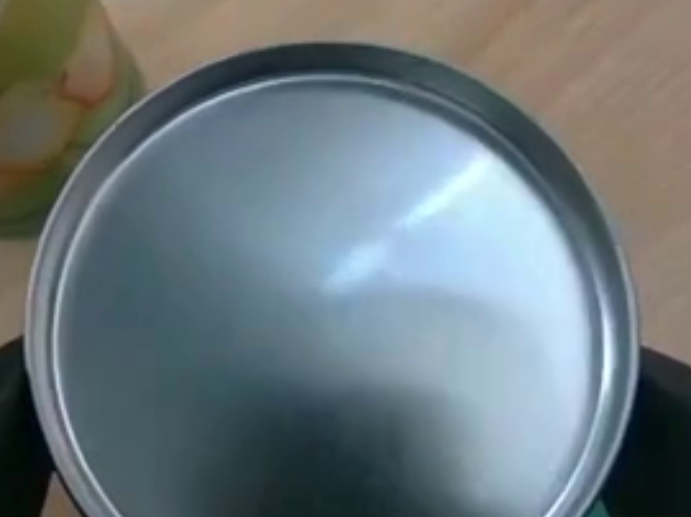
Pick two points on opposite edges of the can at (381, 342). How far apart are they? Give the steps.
Actual size ≈ 6.5 cm
Edge pixels: (26, 342), (635, 342)
Size in pixels = 635 − 26 = 609 px
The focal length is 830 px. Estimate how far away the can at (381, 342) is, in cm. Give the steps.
Depth = focal length × actual size ÷ size in pixels = 830 × 6.5 ÷ 609 = 8.9 cm
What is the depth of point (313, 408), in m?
0.088
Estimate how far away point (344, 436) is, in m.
0.087
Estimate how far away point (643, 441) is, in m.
0.089
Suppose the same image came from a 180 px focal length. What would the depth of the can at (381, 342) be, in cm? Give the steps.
Depth = focal length × actual size ÷ size in pixels = 180 × 6.5 ÷ 609 = 1.9 cm
